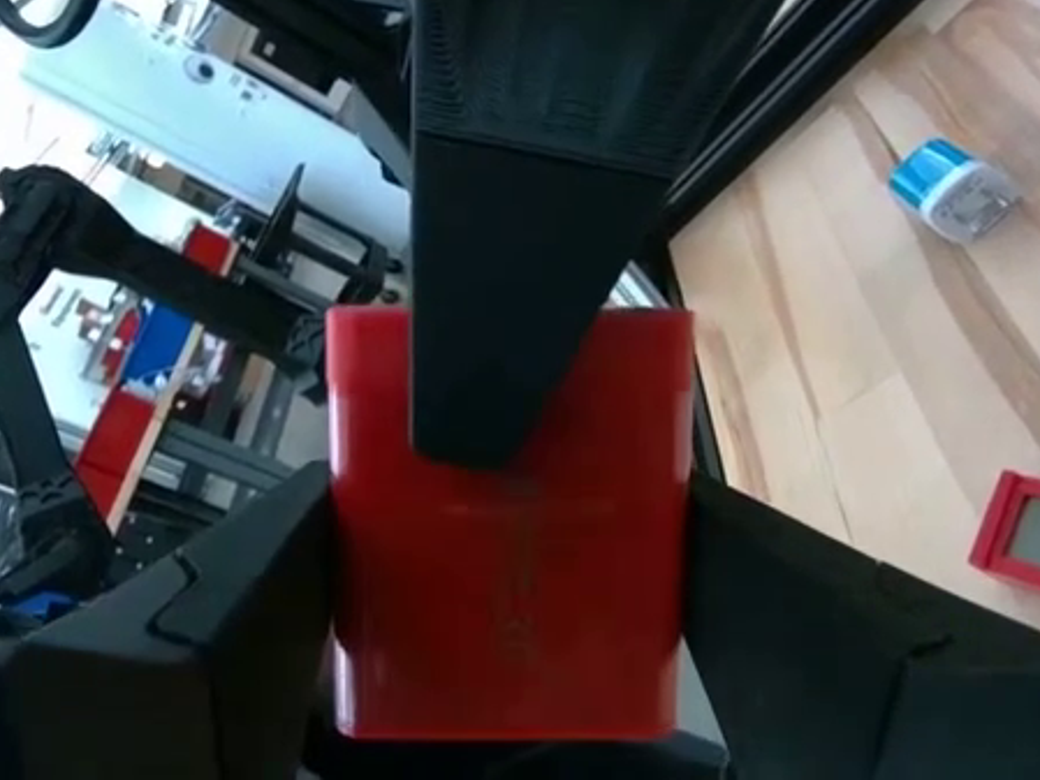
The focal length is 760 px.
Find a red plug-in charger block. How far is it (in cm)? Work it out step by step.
Position in the image: (510, 568)
Edges: (339, 524), (682, 524)
Apparent size = 682 - 339 = 343 px
Real size ~ 4.2 cm
Distance = focal length * real size / apparent size = 760 * 4.2 / 343 = 9.3 cm
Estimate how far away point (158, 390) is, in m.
3.240
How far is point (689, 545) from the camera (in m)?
0.094
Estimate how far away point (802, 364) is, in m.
0.373
